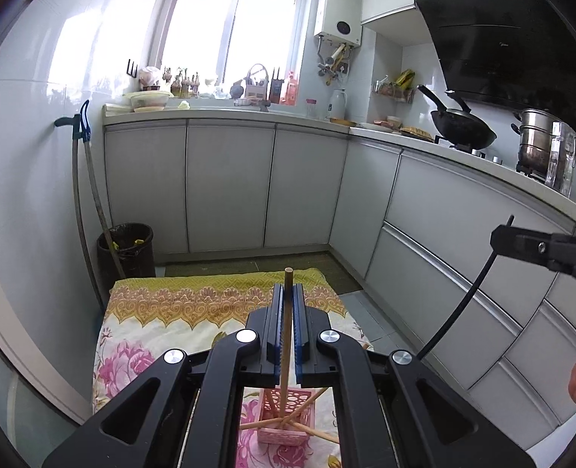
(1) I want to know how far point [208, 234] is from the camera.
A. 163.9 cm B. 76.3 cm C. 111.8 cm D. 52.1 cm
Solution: C
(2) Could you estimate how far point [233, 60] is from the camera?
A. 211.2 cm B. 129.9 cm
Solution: B
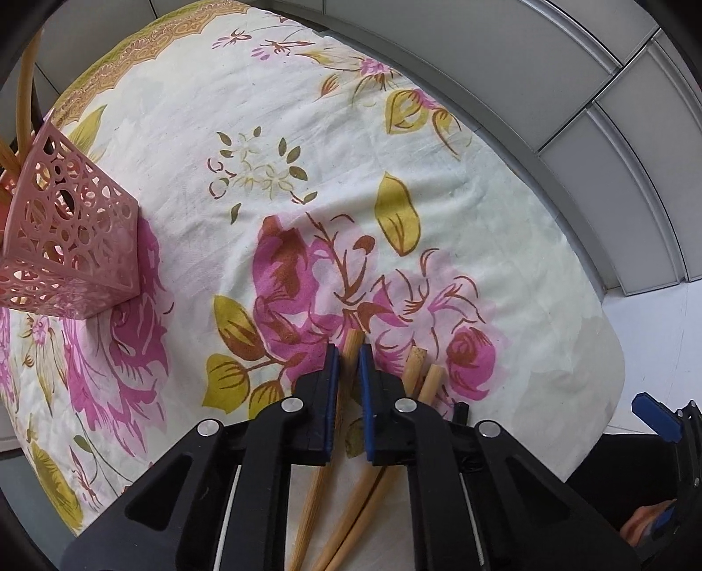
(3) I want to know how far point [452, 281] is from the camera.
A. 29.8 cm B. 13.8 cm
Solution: B
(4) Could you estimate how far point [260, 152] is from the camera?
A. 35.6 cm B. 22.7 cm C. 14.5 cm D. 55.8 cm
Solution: C
